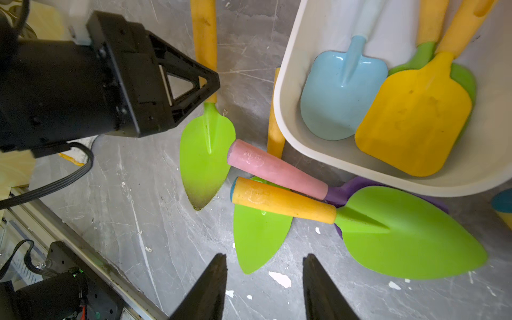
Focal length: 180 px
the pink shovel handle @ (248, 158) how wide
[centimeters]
2.2 centimeters
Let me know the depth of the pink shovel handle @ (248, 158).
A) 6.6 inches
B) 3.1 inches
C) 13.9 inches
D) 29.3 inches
A
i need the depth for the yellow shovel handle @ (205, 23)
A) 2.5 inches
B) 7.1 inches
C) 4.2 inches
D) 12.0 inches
B
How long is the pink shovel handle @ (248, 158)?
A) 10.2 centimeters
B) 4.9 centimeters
A
